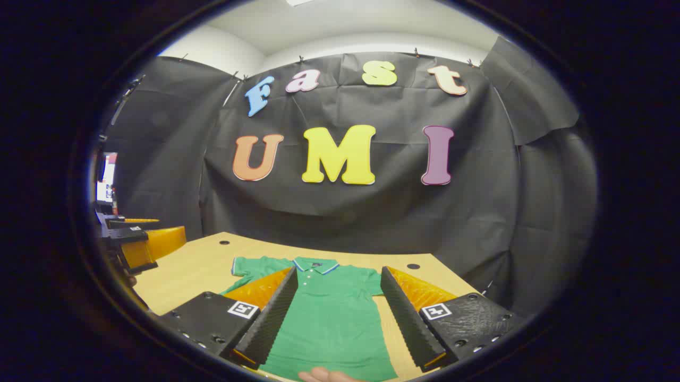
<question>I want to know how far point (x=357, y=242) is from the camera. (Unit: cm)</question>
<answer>77.9 centimeters</answer>
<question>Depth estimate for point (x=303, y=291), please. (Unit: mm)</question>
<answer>409 millimeters</answer>
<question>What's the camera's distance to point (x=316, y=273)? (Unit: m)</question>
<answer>0.507 meters</answer>
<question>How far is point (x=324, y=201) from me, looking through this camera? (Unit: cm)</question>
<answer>79.1 centimeters</answer>
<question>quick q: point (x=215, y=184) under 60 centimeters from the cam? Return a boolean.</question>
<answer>false</answer>
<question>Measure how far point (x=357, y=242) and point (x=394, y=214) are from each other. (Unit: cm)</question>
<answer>21.8 centimeters</answer>
